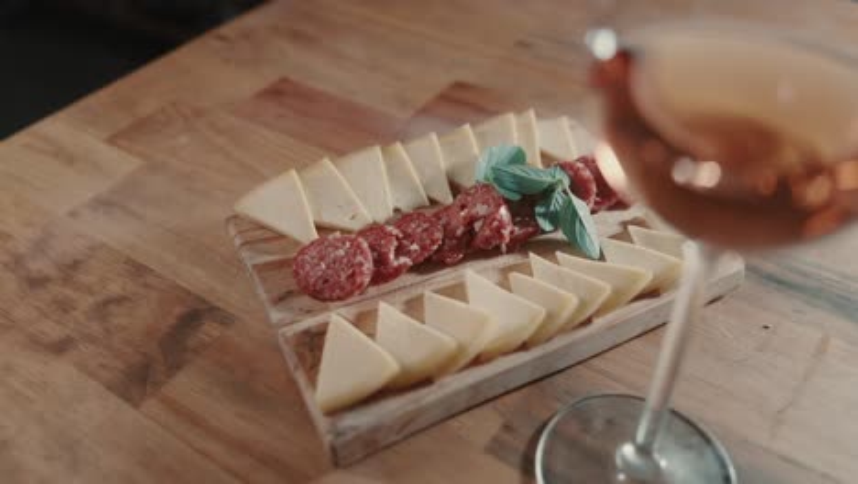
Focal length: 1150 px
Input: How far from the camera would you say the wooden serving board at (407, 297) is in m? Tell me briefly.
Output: From the lens, the wooden serving board at (407, 297) is about 0.65 metres away.
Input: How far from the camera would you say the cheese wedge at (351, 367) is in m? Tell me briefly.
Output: From the lens, the cheese wedge at (351, 367) is about 0.59 metres away.
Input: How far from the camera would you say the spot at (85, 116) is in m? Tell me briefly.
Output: From the lens, the spot at (85, 116) is about 0.80 metres away.
